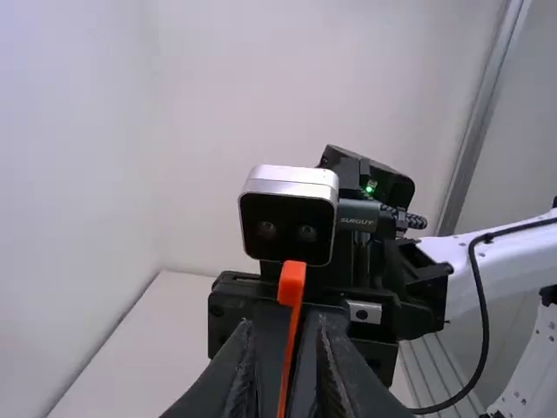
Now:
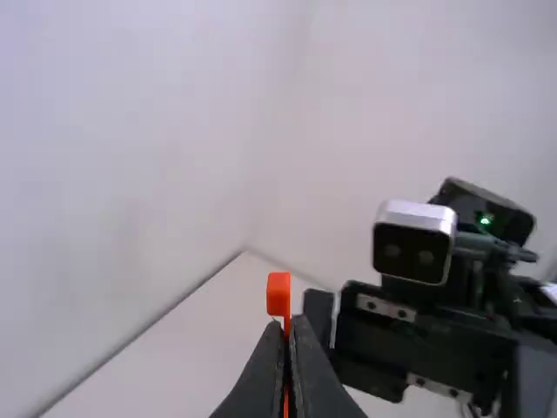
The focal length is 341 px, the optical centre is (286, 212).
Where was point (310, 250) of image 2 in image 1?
[229, 249]
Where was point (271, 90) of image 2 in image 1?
[136, 96]
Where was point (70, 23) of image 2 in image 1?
out of view
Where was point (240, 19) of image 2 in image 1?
[63, 26]
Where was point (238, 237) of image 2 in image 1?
[149, 258]
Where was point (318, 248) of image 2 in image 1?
[237, 245]
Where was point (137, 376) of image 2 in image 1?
out of view
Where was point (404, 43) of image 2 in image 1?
[260, 21]
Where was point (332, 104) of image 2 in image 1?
[208, 98]
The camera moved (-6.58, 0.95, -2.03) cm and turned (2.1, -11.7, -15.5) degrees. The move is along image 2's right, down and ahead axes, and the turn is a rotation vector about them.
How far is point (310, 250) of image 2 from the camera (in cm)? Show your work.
In image 1: (229, 249)
Lens distortion: small
Without the rotation = (229, 249) rotated by (-2.1, 11.7, 15.5) degrees = (289, 254)
Shift in x = 289 - 310 = -21 px
Pixels from centre = 289 - 286 = 3 px
Depth = (focal length * move right - pixels from centre * move ahead) / shift = (341 * (-6.58) - 3 * (-2.03)) / (-21) = (-2243.78 - (-6.09)) / (-21) = -2237.69 / (-21) = 106.6 cm
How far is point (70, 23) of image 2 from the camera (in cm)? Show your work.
In image 1: out of view, so can't triangulate
Depth ~ 33.9 cm
